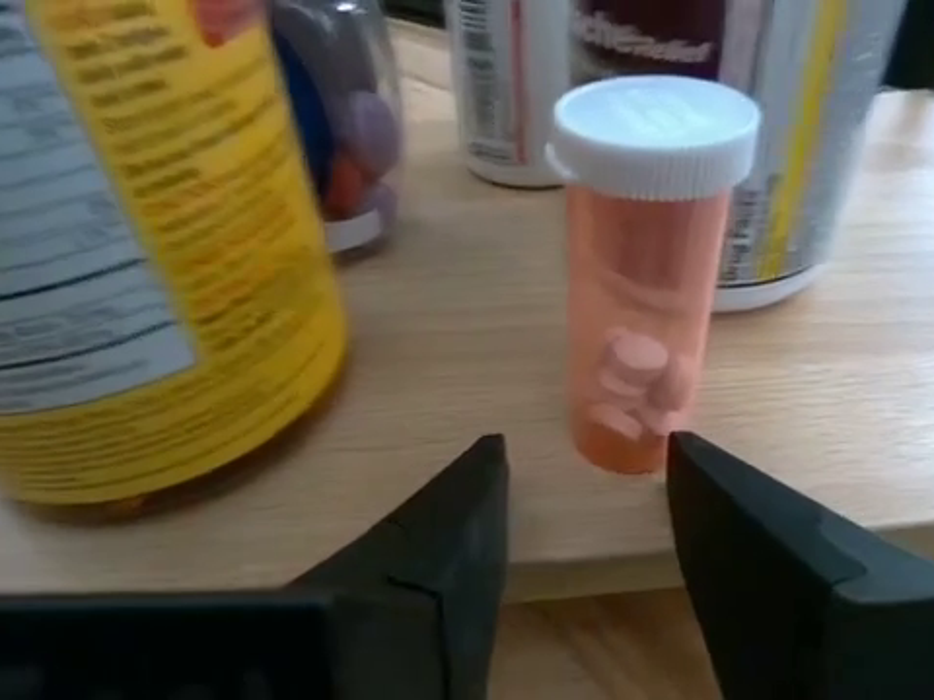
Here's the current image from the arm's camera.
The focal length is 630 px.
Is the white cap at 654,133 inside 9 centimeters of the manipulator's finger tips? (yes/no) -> Yes.
